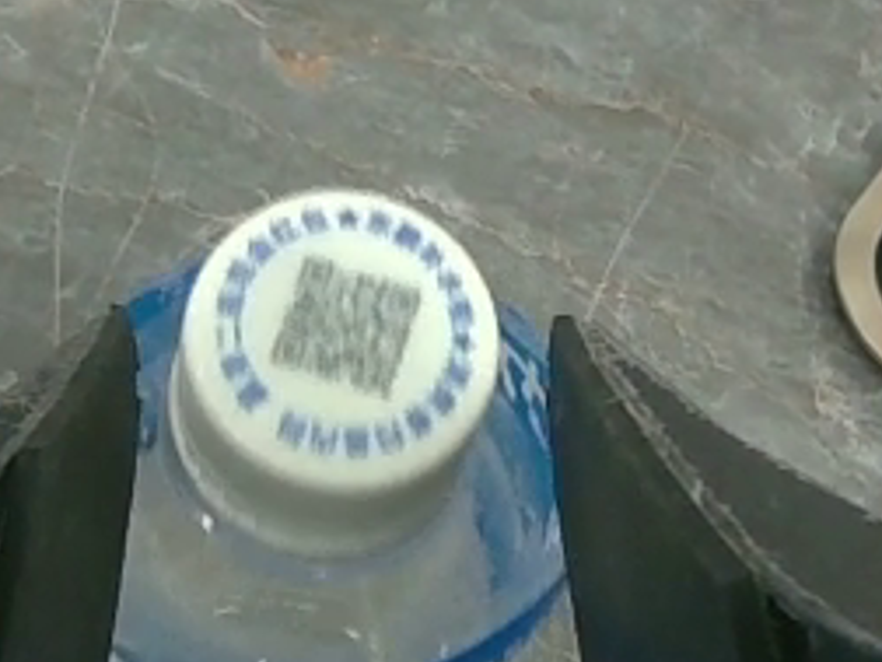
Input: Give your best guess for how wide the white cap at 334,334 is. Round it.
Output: 3 cm
